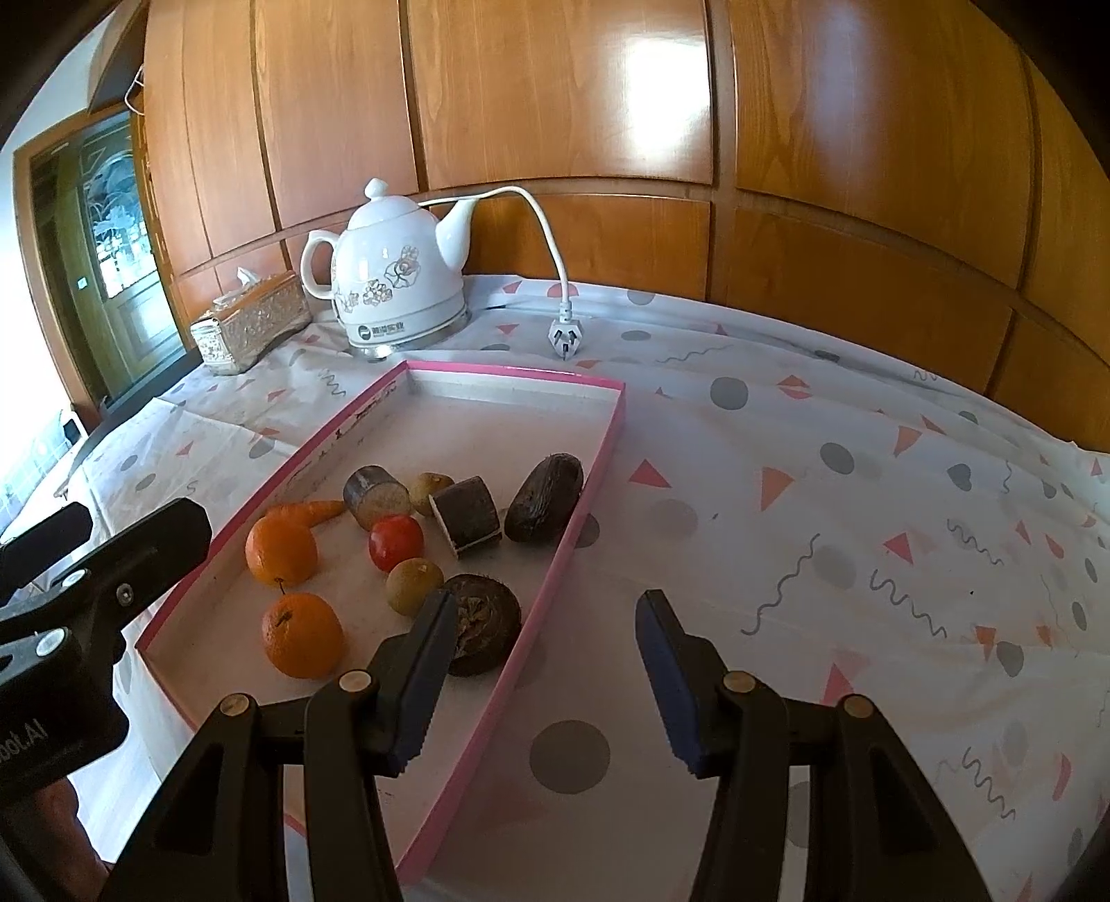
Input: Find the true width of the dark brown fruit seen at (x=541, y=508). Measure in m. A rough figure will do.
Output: Around 0.03 metres
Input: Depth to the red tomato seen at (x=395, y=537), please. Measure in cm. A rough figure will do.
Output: Around 20 centimetres
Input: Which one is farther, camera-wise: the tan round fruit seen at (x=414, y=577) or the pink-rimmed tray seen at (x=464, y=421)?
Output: The pink-rimmed tray
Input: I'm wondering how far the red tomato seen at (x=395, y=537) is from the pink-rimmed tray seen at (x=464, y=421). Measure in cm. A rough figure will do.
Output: Around 13 centimetres
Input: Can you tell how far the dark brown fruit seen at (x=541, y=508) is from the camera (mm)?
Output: Around 193 millimetres
